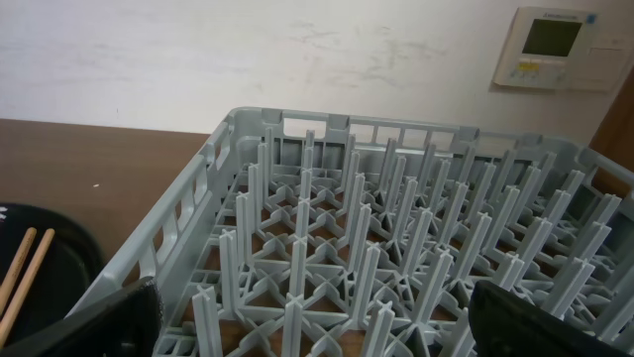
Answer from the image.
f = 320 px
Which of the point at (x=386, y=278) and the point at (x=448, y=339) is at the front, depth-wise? The point at (x=448, y=339).
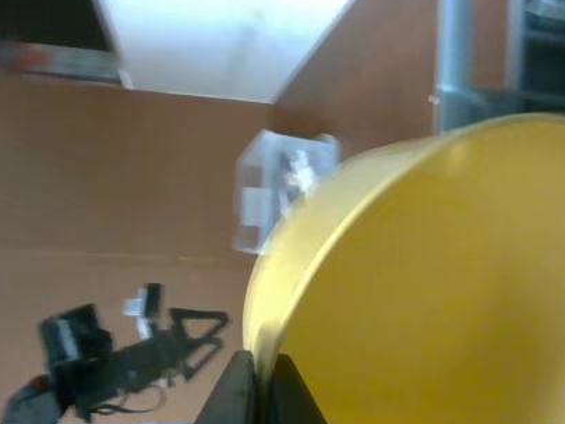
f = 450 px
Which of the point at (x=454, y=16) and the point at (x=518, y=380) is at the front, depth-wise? The point at (x=518, y=380).
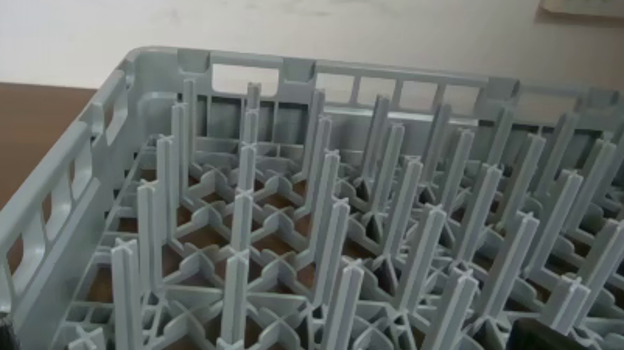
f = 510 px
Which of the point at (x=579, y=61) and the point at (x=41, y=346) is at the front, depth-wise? The point at (x=41, y=346).
